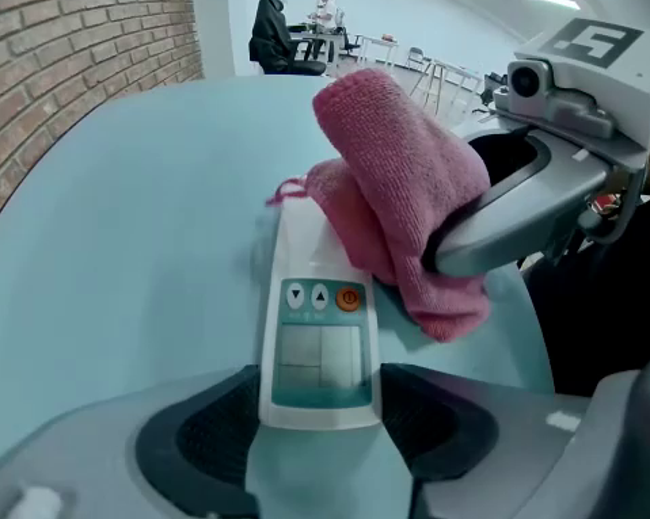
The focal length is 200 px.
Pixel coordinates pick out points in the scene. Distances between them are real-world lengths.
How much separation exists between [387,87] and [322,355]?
11.8 cm

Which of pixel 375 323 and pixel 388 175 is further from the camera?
pixel 375 323

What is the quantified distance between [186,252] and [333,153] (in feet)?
0.54

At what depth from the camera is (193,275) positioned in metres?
0.12

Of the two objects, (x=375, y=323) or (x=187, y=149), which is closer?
(x=375, y=323)

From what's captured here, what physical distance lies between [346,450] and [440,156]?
0.487ft

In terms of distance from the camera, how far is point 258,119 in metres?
0.23

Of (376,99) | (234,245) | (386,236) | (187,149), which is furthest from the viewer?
(187,149)

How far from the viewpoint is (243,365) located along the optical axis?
9.4 cm

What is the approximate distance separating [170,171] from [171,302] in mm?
139

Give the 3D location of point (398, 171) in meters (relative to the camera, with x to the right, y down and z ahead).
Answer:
(0.030, -0.036, 0.077)

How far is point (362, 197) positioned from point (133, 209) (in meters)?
0.19

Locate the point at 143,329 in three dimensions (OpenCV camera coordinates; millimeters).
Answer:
(-109, 42, 94)

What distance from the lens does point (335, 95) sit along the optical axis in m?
0.07

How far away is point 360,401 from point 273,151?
0.21 metres

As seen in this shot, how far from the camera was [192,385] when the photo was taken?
0.279ft

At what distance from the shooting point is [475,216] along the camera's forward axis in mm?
87

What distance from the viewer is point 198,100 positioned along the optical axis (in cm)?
26.0

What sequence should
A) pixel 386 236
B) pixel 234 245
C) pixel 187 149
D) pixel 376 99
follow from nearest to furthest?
pixel 376 99, pixel 386 236, pixel 234 245, pixel 187 149

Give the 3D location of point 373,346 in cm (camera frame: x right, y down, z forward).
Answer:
(2.4, 4.3, 9.5)

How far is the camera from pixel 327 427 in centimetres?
7.4

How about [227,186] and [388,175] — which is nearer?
[388,175]

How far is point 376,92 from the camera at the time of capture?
0.07 m
